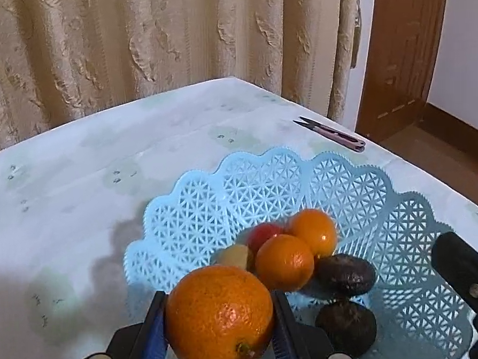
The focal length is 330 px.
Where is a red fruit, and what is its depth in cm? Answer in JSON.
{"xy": [266, 234], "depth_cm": 23.4}
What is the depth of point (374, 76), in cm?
137.6
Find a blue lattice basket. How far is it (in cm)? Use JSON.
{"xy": [223, 195], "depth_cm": 25.9}
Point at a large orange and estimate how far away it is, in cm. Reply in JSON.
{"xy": [220, 319], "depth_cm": 9.7}
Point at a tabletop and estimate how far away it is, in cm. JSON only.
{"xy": [8, 237], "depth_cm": 27.5}
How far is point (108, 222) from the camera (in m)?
0.29
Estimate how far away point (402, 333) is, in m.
0.18
